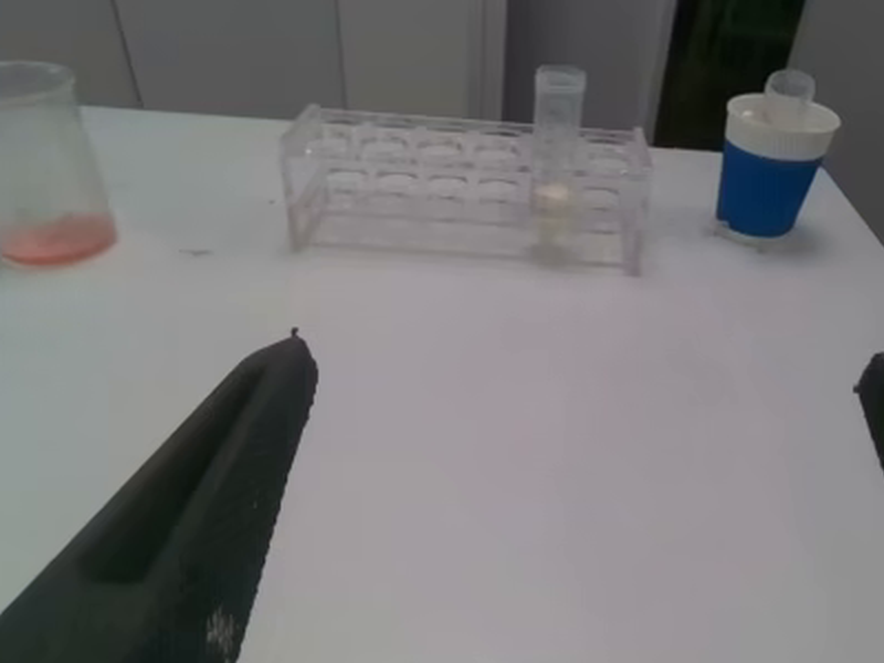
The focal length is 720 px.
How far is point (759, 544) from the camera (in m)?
0.317
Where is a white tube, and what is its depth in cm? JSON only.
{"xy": [560, 146], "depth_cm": 46.3}
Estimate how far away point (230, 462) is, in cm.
9.0
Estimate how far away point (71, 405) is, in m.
0.357
